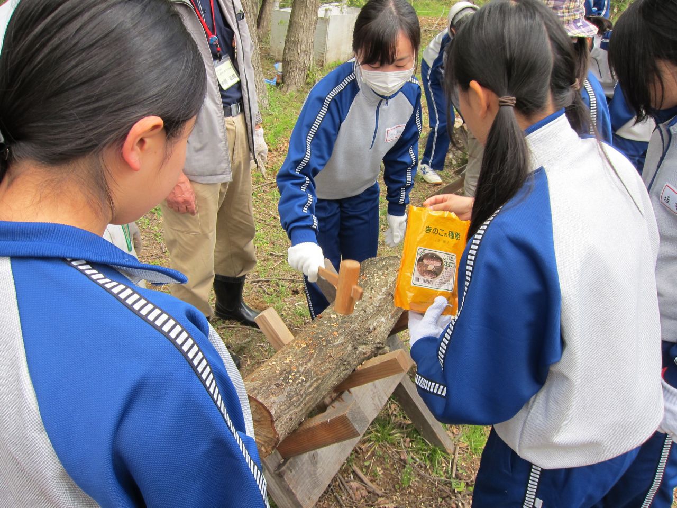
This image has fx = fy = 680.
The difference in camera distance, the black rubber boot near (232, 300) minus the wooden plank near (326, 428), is 3 feet.
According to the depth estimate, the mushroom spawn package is 5 feet from the camera.
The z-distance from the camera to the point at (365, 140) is 6 feet.
